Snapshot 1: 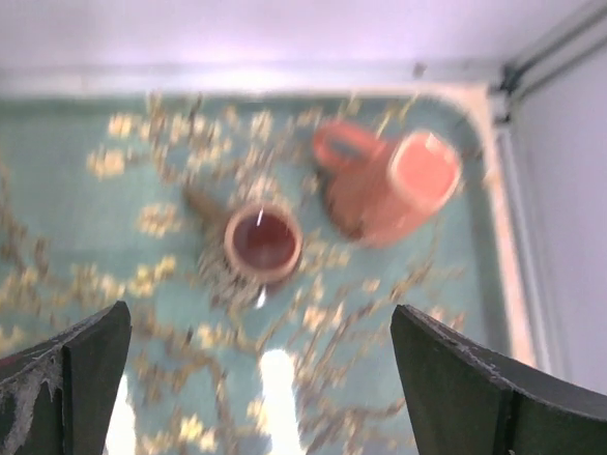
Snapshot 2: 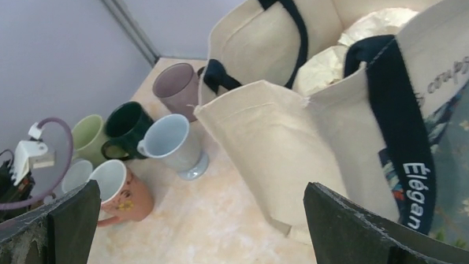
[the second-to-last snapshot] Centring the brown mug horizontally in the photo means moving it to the left.
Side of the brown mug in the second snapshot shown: left.
